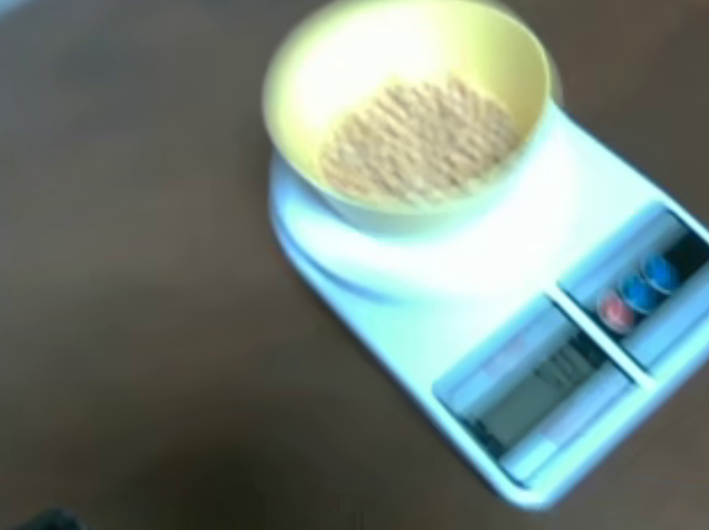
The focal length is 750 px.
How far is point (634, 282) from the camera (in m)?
0.329
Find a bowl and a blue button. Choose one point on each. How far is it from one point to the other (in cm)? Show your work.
Bowl: at (408, 33), depth ~ 34.4 cm
Blue button: at (662, 275), depth ~ 33.0 cm
Offset in the image plane ~ 16.0 cm
Depth offset = 34.4 - 33.0 = 1.4 cm
Straight-line distance = sqrt(offset in the image plane**2 + depth offset**2) = sqrt(16.0**2 + 1.4**2) = 16.1 cm
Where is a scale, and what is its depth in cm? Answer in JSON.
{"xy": [538, 316], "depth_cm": 32.2}
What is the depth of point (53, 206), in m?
0.394
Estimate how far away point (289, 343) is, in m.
0.345
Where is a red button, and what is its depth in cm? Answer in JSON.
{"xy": [616, 311], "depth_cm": 32.3}
